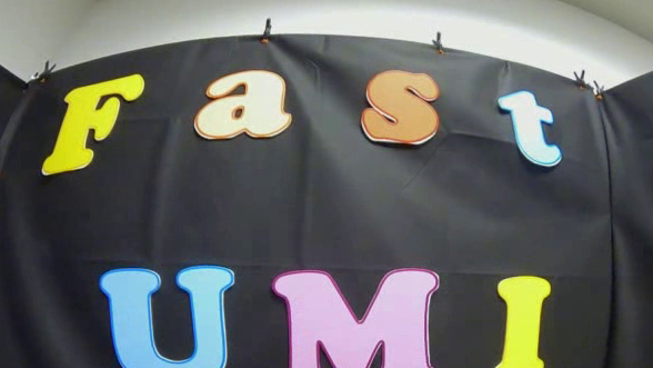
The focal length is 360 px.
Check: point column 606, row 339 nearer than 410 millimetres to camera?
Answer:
no
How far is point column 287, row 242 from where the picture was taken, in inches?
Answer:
around 31.8 inches
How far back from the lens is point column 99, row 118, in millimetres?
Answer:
around 889 millimetres
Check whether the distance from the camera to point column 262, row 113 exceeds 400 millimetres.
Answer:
yes
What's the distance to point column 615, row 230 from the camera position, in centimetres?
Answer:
around 89.1 centimetres
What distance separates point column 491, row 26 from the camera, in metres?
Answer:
around 1.175 metres
